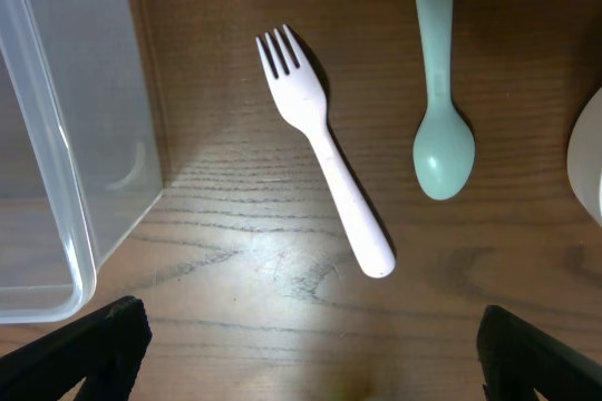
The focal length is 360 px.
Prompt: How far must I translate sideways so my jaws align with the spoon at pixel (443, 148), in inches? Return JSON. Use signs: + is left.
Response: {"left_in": -2.9}

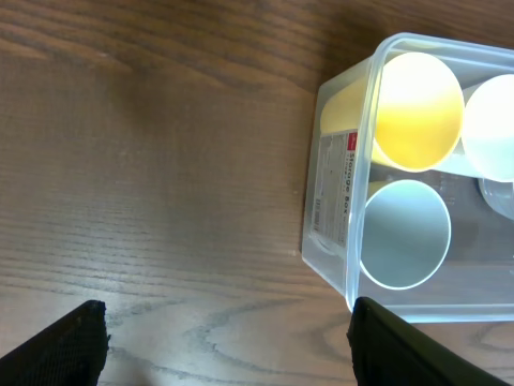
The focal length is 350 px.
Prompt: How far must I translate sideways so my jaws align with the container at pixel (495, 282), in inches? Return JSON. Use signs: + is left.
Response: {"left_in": -11.2}

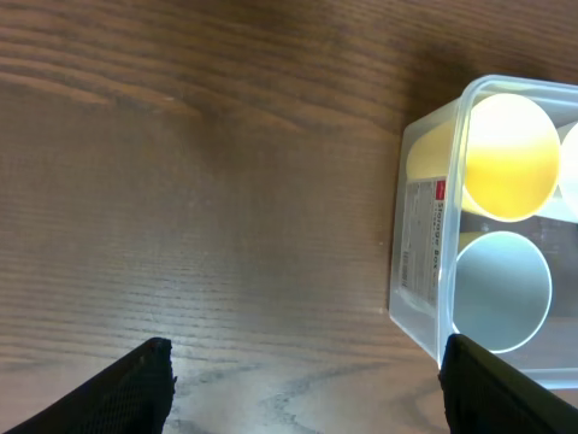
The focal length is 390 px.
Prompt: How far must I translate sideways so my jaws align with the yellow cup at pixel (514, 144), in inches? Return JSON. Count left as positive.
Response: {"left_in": -5.4}

